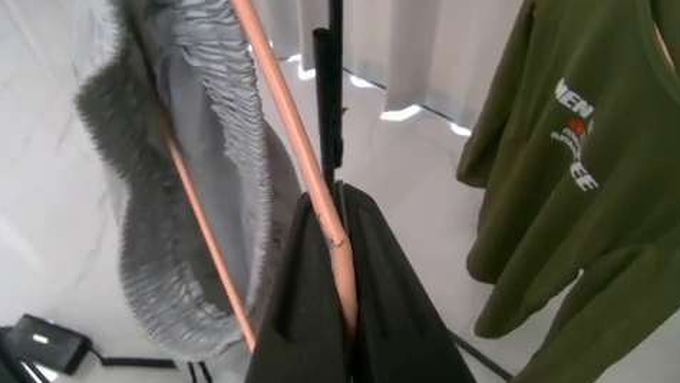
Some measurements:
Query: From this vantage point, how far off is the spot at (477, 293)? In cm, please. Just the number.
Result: 125.2
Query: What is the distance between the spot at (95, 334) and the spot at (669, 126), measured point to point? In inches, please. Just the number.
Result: 48.9
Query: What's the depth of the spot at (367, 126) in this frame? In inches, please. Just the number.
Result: 64.6
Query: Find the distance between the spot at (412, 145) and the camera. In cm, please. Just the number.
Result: 158.2
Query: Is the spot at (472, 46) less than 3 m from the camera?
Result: Yes.
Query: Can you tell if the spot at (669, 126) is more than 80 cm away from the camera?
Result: No.
